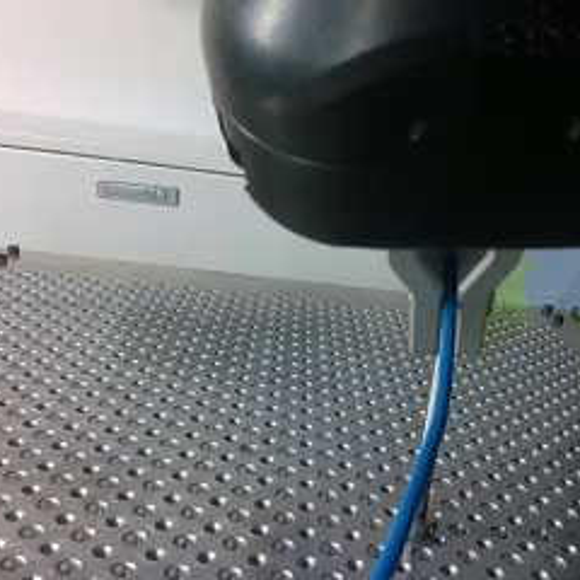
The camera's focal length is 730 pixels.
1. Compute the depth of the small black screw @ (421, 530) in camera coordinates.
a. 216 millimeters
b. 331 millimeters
b
